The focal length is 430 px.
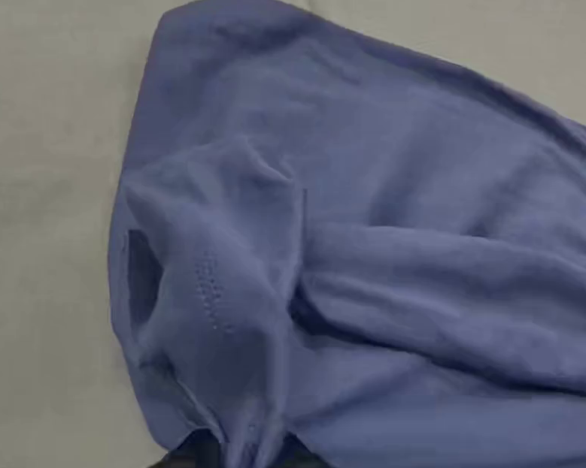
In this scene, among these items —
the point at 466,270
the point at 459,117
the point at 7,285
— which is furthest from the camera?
the point at 459,117

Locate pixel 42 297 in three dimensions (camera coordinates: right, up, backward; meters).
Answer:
(-0.104, -0.026, -0.157)

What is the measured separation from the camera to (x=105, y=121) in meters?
0.205

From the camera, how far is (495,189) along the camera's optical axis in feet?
0.768

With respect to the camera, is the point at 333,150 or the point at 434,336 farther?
the point at 333,150

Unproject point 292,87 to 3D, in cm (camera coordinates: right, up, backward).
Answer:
(0.1, 8.4, -23.6)

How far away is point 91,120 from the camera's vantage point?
20.4 centimetres

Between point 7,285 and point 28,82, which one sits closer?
point 7,285

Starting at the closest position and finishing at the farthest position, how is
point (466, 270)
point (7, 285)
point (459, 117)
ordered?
point (7, 285) < point (466, 270) < point (459, 117)

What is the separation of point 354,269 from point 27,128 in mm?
181

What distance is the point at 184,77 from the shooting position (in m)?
0.221

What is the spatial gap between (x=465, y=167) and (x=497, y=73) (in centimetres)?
16.6

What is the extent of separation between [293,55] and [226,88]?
0.053m

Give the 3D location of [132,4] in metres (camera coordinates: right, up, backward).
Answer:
(-0.113, 0.171, -0.271)

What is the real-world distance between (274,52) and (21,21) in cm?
18.4

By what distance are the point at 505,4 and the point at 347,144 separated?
0.426 metres

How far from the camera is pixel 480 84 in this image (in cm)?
27.6

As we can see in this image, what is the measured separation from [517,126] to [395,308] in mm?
183

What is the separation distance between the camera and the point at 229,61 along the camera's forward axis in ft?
0.766

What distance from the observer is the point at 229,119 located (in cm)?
21.6

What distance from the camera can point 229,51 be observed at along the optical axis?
0.234 metres

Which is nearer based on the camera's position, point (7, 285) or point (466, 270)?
point (7, 285)

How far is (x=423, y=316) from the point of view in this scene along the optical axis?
177mm
